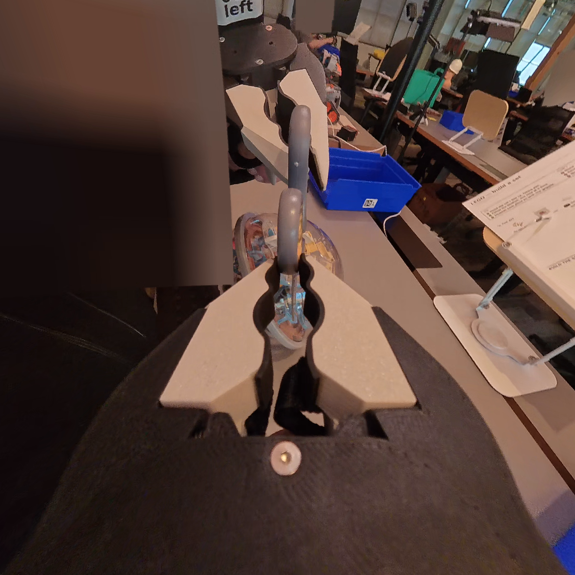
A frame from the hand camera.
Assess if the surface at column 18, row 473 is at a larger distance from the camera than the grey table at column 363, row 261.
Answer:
no
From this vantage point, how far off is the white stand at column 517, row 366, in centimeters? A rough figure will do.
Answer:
50 centimeters
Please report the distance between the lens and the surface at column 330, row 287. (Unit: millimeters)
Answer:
105 millimeters
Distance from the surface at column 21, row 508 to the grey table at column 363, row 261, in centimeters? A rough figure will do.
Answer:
63 centimeters
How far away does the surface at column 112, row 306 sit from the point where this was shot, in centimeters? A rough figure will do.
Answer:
30 centimeters
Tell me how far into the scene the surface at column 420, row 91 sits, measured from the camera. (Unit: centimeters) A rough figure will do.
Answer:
270 centimeters
